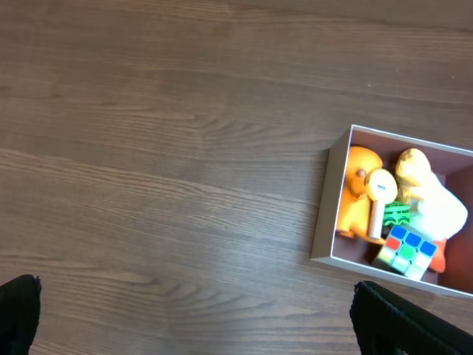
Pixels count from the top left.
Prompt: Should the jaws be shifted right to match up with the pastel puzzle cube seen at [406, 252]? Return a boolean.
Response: True

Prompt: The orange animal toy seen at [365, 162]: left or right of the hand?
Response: Right.

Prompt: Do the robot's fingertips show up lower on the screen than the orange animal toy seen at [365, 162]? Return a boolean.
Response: True.

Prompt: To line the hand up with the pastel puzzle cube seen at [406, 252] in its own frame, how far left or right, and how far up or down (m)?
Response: Right 0.280 meters, down 0.206 meters.

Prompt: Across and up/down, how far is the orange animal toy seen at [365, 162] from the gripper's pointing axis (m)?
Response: Right 0.244 meters, down 0.112 meters.

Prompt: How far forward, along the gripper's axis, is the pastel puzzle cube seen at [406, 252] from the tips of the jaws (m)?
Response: 0.270 meters.

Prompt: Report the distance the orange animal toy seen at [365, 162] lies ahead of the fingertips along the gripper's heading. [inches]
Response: 14.1 inches.

